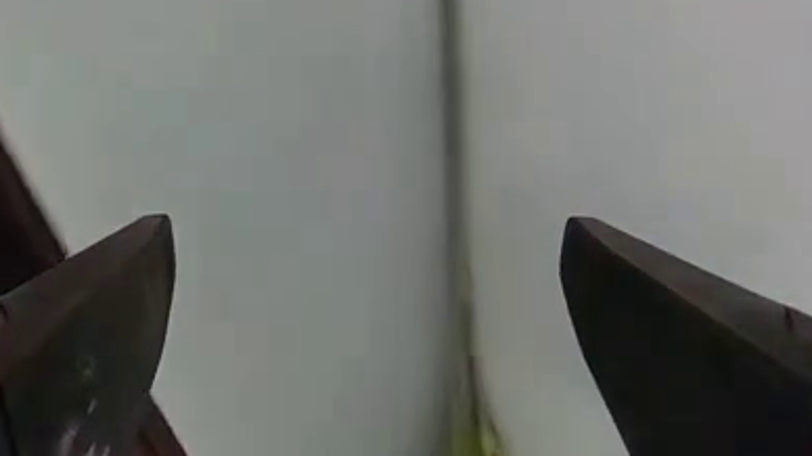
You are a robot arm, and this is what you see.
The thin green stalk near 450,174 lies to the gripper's right.
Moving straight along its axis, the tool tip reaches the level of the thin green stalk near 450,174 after 7 centimetres.
